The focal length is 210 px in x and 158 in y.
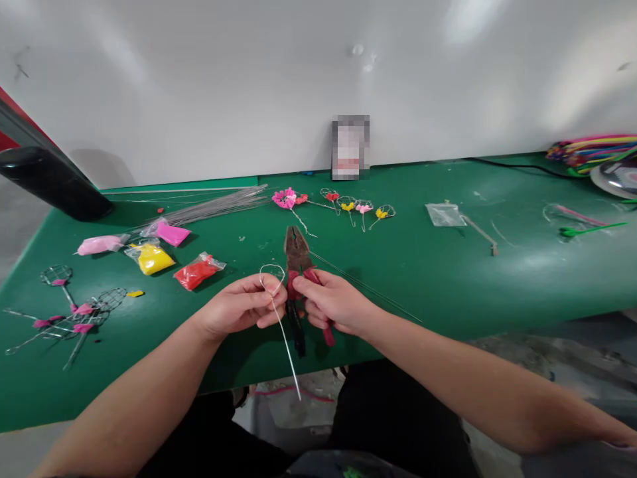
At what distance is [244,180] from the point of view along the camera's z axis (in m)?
0.516

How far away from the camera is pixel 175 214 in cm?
40.6

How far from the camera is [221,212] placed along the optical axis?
1.401ft

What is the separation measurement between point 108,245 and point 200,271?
0.199 meters

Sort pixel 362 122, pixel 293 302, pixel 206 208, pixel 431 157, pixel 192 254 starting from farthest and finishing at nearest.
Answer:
pixel 431 157 → pixel 362 122 → pixel 206 208 → pixel 192 254 → pixel 293 302

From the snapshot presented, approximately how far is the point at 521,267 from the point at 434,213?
19.9cm

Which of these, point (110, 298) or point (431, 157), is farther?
point (431, 157)

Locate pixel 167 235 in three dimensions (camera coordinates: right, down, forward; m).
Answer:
(-0.280, -0.010, 0.341)

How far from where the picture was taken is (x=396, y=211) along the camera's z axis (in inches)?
20.31

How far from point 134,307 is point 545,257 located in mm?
762

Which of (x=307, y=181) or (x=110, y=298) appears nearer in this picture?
(x=110, y=298)

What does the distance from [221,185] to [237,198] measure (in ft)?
0.265

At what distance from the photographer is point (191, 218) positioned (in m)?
0.405

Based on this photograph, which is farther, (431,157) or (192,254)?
(431,157)

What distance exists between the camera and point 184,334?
204 millimetres

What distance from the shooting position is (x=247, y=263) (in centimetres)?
35.8

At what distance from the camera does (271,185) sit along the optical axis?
20.40 inches

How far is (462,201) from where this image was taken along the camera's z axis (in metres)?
0.579

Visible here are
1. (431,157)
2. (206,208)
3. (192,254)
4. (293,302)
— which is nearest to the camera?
(293,302)

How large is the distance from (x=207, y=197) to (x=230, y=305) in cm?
37.8

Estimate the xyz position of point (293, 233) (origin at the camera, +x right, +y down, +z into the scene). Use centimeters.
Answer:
(-3.2, -0.9, 25.9)

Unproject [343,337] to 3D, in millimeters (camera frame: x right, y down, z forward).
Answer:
(33, 184, 303)

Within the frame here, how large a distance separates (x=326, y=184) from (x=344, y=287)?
0.396 metres
